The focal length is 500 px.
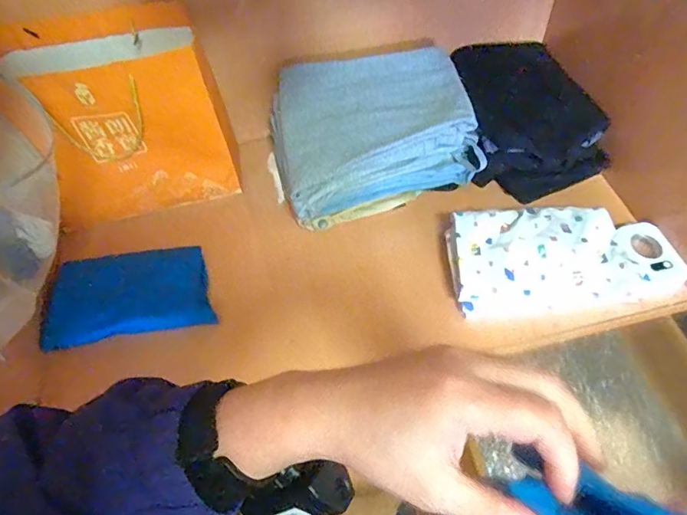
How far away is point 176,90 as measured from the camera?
2.398 feet

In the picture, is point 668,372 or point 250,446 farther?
point 668,372

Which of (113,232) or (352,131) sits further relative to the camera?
(113,232)

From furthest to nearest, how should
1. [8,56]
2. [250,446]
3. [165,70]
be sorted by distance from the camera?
1. [8,56]
2. [165,70]
3. [250,446]

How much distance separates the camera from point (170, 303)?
2.503ft

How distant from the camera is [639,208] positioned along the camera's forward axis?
32.32 inches

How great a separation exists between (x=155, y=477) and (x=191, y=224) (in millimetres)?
712

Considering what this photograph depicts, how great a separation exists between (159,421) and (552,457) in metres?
0.191

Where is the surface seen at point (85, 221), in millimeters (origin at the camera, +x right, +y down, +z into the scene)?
(-445, -63, 863)

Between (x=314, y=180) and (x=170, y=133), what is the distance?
0.802 feet

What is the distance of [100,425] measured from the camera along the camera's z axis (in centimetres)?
27.4

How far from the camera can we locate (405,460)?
0.725 ft

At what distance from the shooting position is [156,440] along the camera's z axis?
0.256 meters

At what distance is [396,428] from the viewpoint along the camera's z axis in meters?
0.221

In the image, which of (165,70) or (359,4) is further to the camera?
(359,4)

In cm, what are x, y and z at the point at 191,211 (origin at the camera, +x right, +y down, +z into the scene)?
(-27.6, -8.4, 90.7)

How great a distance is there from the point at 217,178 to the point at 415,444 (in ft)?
2.443

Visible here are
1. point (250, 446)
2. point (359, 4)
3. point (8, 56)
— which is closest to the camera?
point (250, 446)

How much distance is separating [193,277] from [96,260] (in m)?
0.201

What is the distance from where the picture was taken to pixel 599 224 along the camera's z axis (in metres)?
0.758

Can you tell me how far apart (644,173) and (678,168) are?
0.160 feet

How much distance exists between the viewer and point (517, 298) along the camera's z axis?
70.5 cm

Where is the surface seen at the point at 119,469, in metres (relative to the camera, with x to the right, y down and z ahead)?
(-0.113, 0.107, 0.253)
